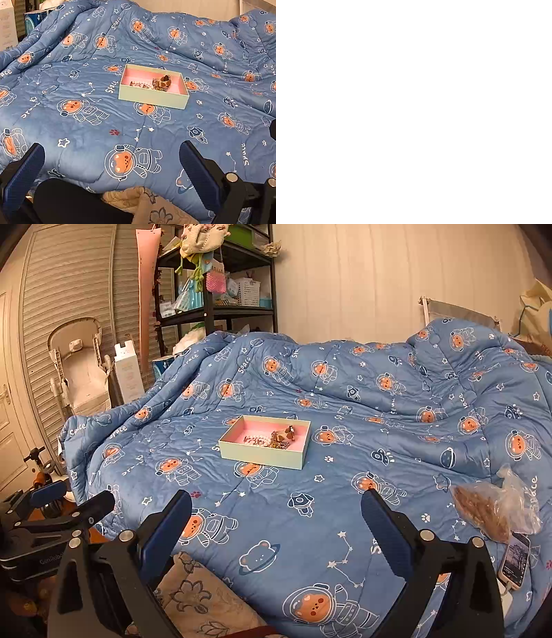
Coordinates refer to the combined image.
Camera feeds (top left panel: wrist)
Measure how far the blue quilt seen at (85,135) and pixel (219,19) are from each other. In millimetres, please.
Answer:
1584
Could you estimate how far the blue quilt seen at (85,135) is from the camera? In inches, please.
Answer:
13.5
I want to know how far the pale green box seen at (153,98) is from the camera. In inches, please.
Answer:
18.3
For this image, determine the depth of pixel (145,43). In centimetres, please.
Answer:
74.4
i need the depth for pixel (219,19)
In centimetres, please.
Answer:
128.7
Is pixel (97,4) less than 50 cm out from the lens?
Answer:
Nope.
